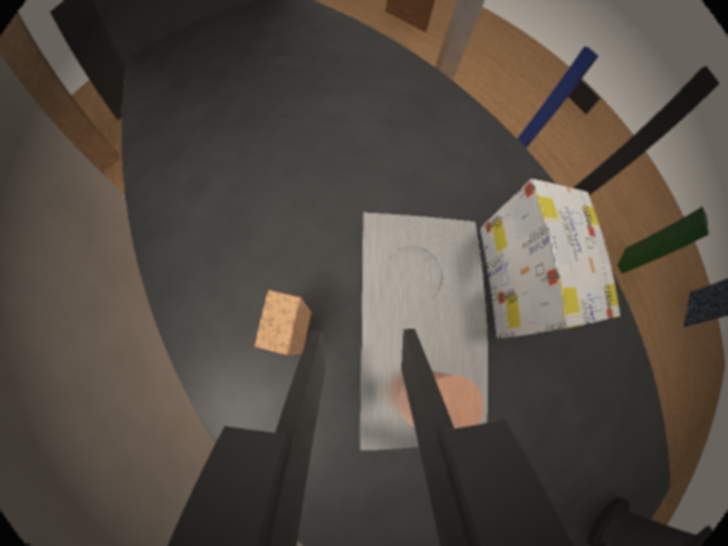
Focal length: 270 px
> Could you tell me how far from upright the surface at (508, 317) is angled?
0°
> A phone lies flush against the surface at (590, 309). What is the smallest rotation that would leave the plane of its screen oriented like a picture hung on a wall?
90°
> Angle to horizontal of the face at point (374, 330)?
0°
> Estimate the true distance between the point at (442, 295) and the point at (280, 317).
138 mm
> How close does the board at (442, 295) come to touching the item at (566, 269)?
11 mm
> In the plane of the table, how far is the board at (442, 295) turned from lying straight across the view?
89°
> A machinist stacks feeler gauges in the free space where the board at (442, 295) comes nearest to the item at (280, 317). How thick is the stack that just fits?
42 mm
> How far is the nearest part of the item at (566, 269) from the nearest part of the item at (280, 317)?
170 mm
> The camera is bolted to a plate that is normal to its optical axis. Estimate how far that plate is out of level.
17°
